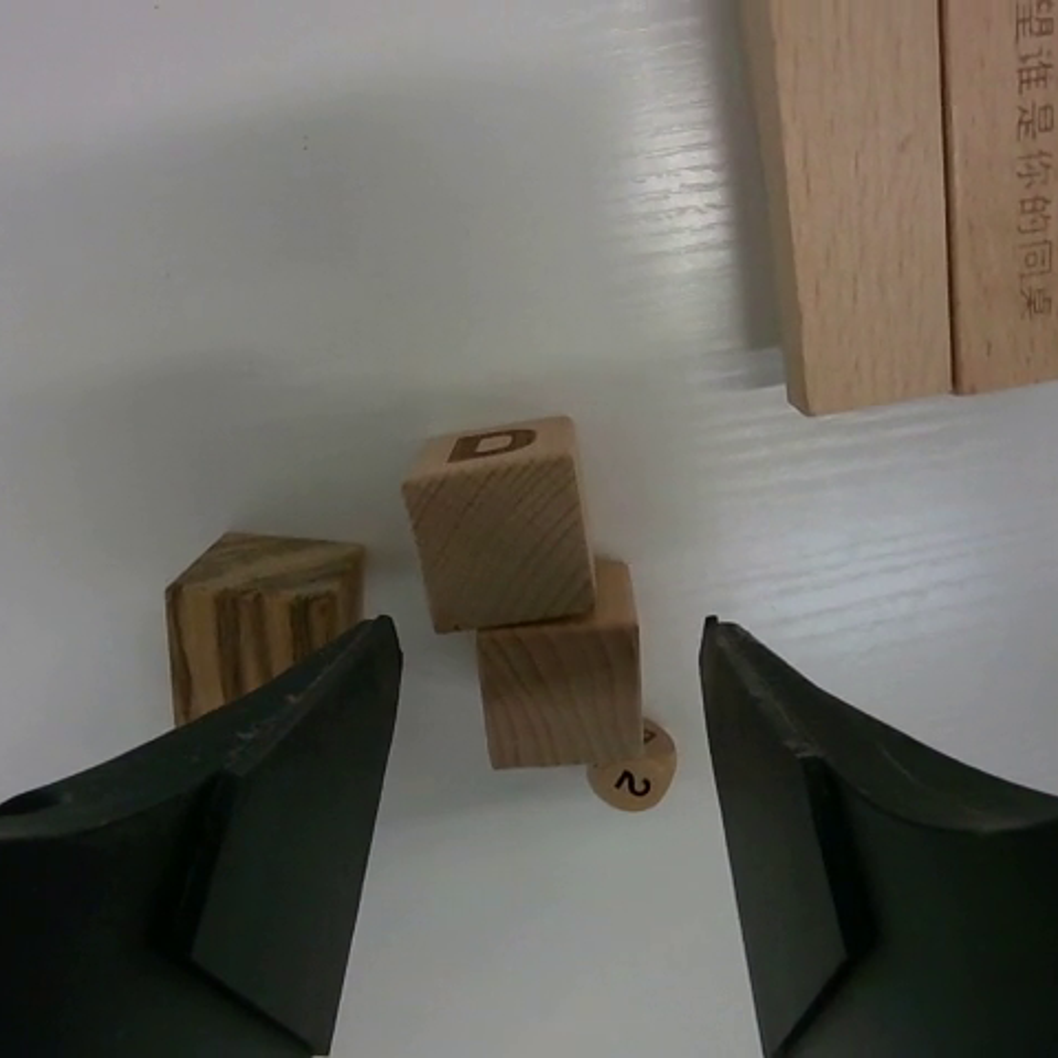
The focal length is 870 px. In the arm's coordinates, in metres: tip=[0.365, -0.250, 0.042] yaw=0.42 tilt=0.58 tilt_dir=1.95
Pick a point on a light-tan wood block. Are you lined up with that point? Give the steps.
Light-tan wood block: at (1028, 65)
Going straight down, the gripper lands at: (544, 622)
Gap right in the picture ≈ 0.073 m
Gap up in the picture ≈ 0.089 m
Picture right, in the arm's axes = (cos(yaw), sin(yaw)) = (cos(0.42), sin(0.42)) = (0.913, 0.408)
Picture up, in the arm's axes = (-sin(yaw), cos(yaw)) = (-0.408, 0.913)
Move = gap right × picture right + gap up × picture up = 0.073 × (0.913, 0.408) + 0.089 × (-0.408, 0.913) = (0.030, 0.111) m
Target = tip + move = (0.365, -0.250) + (0.030, 0.111) = (0.395, -0.139) m
Length of the move = √(0.030² + 0.111²) = 0.115 m
Lined up (within 0.02 m)? 0.115 ≥ 0.02, so no
